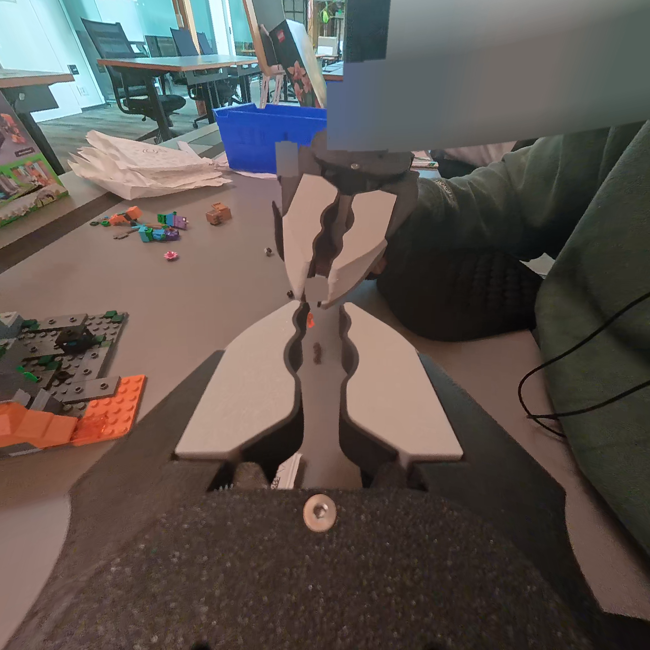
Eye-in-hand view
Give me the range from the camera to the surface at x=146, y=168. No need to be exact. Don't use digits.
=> Forty-five centimetres
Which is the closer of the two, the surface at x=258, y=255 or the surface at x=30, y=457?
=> The surface at x=30, y=457
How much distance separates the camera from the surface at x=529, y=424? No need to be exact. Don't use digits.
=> Twenty centimetres
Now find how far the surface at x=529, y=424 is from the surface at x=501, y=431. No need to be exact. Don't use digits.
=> Seventeen centimetres
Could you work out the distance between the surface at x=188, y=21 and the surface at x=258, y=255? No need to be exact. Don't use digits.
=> Five hundred sixty-nine centimetres
